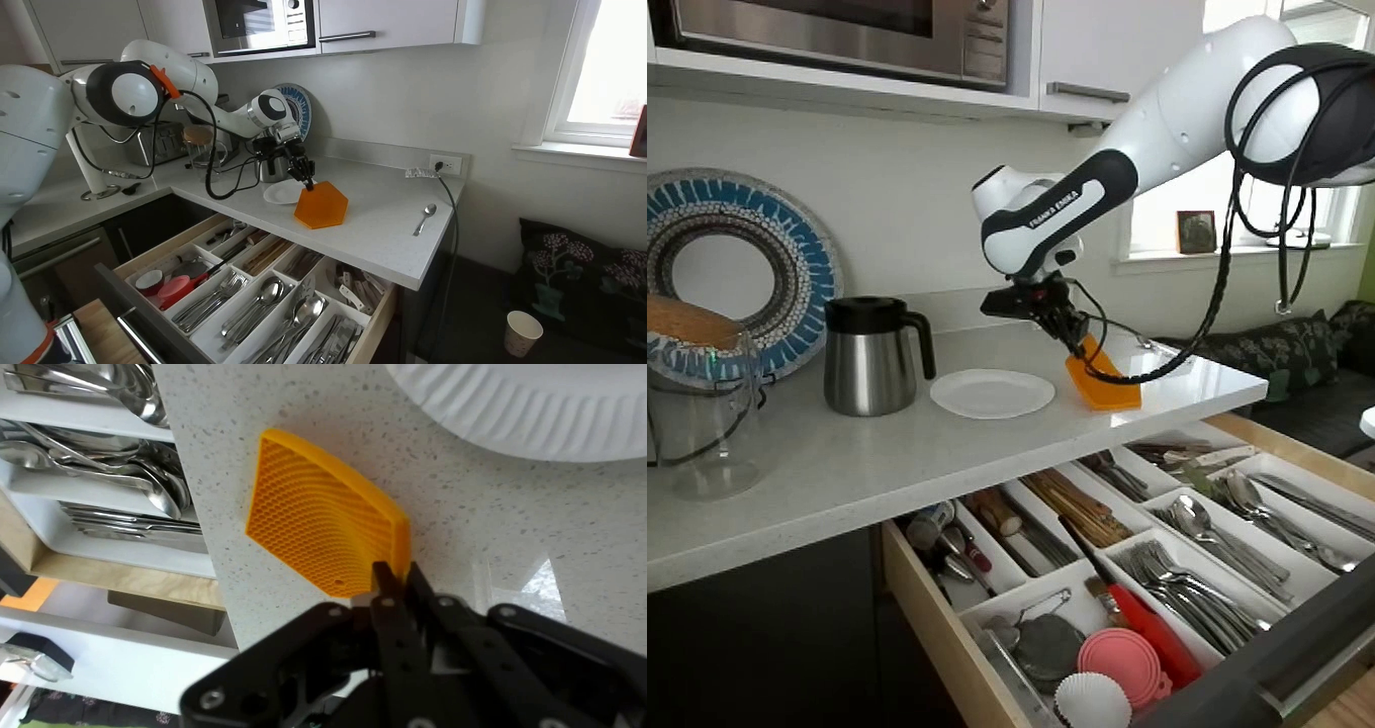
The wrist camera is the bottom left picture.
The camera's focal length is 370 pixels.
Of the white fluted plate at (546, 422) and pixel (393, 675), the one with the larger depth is the white fluted plate at (546, 422).
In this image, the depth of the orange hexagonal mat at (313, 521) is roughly 0.22 m.
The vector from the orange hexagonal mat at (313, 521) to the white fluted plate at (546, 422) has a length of 0.13 m.
